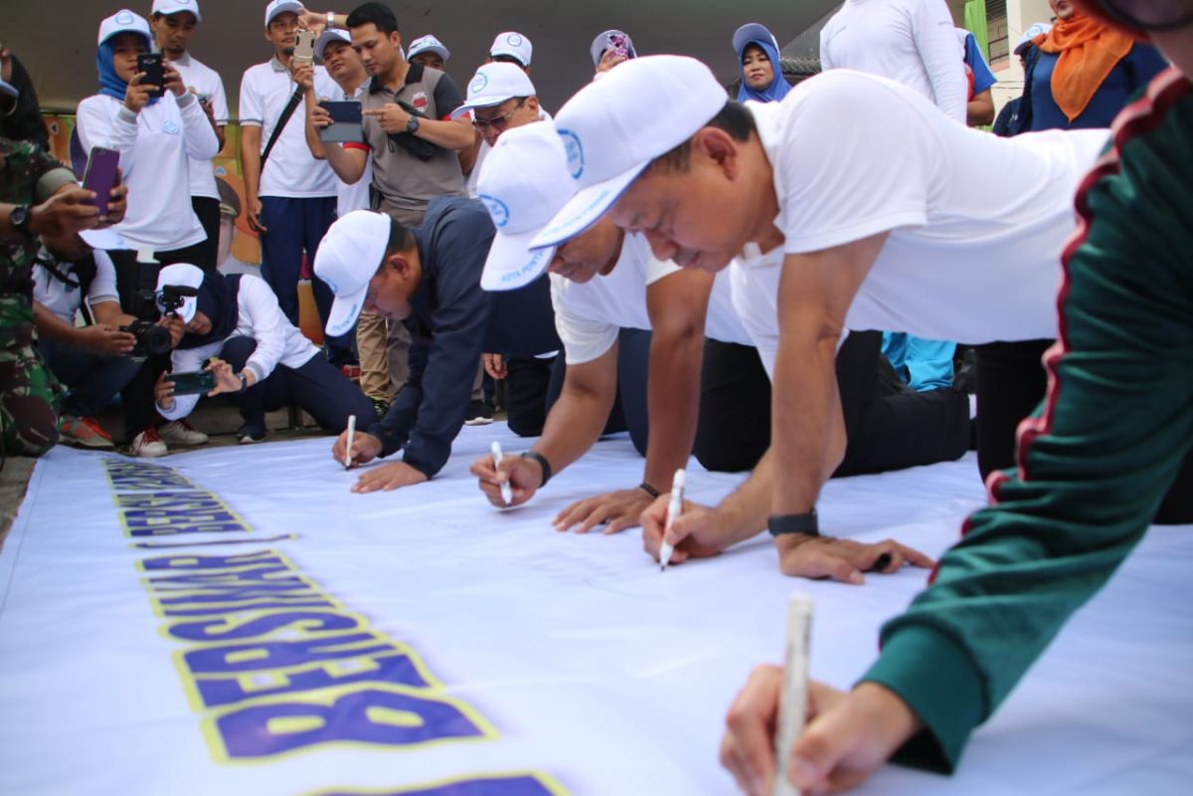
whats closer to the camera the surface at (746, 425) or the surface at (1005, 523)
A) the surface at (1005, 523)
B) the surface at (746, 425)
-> A
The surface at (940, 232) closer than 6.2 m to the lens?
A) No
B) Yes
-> B
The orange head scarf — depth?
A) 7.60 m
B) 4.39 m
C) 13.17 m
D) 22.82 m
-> B
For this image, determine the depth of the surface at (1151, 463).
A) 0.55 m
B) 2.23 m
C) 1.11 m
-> B
